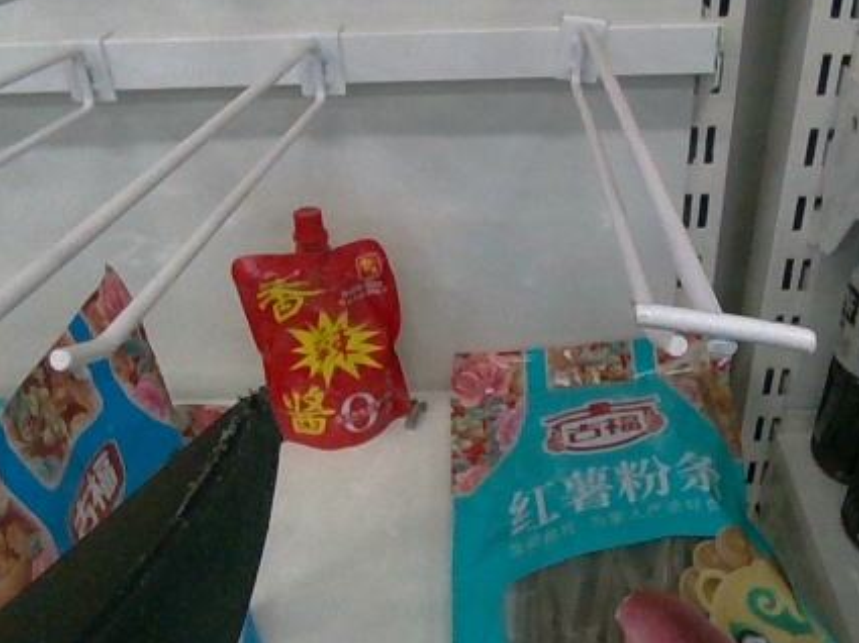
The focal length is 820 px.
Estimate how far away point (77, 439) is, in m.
0.30
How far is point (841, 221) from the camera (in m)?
0.52
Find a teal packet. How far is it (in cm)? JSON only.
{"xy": [607, 540], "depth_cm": 43.5}
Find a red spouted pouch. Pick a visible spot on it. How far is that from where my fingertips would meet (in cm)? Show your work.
Where the fingertips would meet: at (603, 430), depth ~ 10.0 cm
Red spouted pouch: at (320, 306), depth ~ 52.2 cm
Ahead = object depth - fingertip depth = 52.2 - 10.0 = 42.2 cm
Right of the fingertips ~ -14.5 cm
Down from the fingertips ~ 1.6 cm
Total distance = sqrt(ahead**2 + right**2 + down**2) = sqrt(42.2**2 + (-14.5)**2 + 1.6**2) = 44.7 cm
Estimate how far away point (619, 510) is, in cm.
45.1
